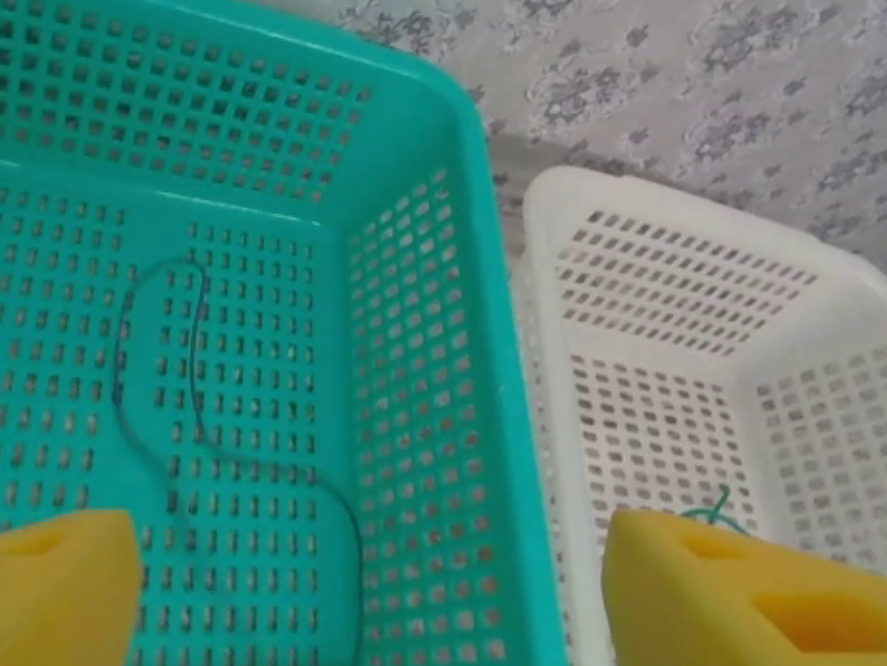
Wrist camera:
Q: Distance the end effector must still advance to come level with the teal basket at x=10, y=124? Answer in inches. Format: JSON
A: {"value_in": 10.7}
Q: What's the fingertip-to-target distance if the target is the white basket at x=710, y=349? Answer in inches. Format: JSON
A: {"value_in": 17.4}
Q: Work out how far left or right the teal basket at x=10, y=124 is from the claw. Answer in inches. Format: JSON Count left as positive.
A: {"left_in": 6.5}
